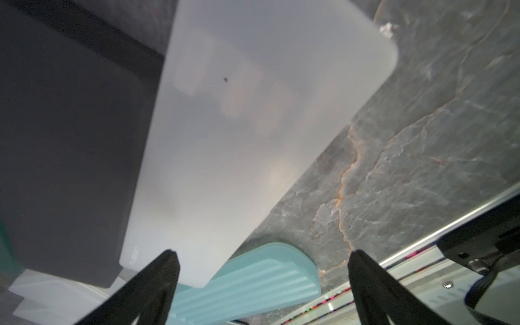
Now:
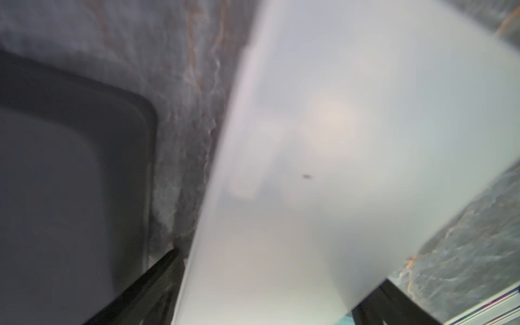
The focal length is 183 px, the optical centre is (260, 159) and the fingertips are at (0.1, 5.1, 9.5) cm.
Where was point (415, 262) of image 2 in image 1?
[342, 201]
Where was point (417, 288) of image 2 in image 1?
[347, 227]
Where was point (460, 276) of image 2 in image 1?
[382, 220]
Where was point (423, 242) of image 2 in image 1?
[346, 181]
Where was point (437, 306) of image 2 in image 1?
[365, 248]
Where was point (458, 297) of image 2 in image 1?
[382, 240]
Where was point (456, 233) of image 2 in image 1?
[374, 177]
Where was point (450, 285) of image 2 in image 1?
[374, 227]
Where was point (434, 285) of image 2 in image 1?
[361, 226]
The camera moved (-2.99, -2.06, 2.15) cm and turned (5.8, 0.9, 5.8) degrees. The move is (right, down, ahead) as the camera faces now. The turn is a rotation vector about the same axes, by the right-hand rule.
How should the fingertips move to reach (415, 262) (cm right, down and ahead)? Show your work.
In image 1: (342, 201)
Lens distortion: small
Without the rotation = (342, 201) rotated by (-5.8, -0.9, -5.8) degrees = (346, 212)
Shift in x = 346 - 415 = -69 px
Pixels from centre = 346 - 260 = 86 px
Depth = (focal length * move right - pixels from centre * move ahead) / shift = (183 * (-2.99) - 86 * 2.15) / (-69) = (-547.17 - 184.9) / (-69) = -732.07 / (-69) = 10.6 cm
Right of the camera ~ 9.0 cm
Down from the camera ~ 5.6 cm
From the fingertips = (right, down, depth) - fingertips = (9.0, 5.6, 10.6) - (0.1, 5.1, 9.5) = (8.9, 0.5, 1.1) cm
Would the fingertips close on that exact spot? no
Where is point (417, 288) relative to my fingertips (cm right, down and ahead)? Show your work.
In image 1: (347, 227)
Lens distortion: small
Without the rotation = (347, 227) rotated by (-5.8, -0.9, -5.8) degrees = (355, 239)
Shift in x = 355 - 417 = -62 px
Pixels from centre = 355 - 260 = 95 px
Depth = (focal length * move right - pixels from centre * move ahead) / shift = (183 * (-2.99) - 95 * 2.15) / (-62) = (-547.17 - 204.25) / (-62) = -751.42 / (-62) = 12.1 cm
Right of the camera ~ 10.5 cm
Down from the camera ~ 8.0 cm
From the fingertips = (right, down, depth) - fingertips = (10.5, 8.0, 12.1) - (0.1, 5.1, 9.5) = (10.4, 2.9, 2.6) cm
Would the fingertips close on that exact spot? no
